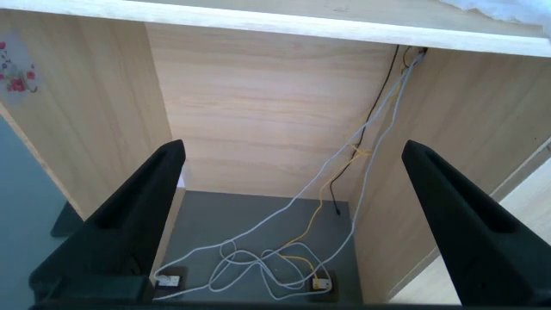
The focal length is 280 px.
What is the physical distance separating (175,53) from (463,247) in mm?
873

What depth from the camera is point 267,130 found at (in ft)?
3.316

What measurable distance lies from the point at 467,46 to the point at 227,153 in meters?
0.903

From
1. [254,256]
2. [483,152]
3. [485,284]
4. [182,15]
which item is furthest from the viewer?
[254,256]

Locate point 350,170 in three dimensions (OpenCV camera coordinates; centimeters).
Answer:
(28.8, 3.3, 111.5)

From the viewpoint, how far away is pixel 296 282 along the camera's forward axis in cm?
105.2

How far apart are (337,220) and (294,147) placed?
377 millimetres

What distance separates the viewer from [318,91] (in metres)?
0.891

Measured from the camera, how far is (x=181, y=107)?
95.6 centimetres

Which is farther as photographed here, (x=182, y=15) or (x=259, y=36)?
(x=259, y=36)

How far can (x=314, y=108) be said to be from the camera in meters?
0.935

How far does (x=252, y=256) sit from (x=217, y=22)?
953 millimetres

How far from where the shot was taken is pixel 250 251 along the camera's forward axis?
110.7 cm

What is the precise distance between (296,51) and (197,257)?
796 mm

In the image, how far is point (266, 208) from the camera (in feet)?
4.035

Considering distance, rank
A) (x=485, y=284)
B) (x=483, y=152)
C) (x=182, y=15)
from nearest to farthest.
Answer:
(x=485, y=284), (x=182, y=15), (x=483, y=152)

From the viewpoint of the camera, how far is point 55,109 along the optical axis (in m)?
0.491

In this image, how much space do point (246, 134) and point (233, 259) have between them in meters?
0.465

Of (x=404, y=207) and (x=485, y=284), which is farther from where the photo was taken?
(x=404, y=207)

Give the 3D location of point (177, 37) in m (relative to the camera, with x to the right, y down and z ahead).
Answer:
(-0.266, -0.338, 0.788)

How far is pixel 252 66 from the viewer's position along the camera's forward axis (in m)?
0.842

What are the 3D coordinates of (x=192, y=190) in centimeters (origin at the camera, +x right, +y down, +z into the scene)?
(-35.9, 12.6, 125.5)

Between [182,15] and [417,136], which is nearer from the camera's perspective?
[182,15]
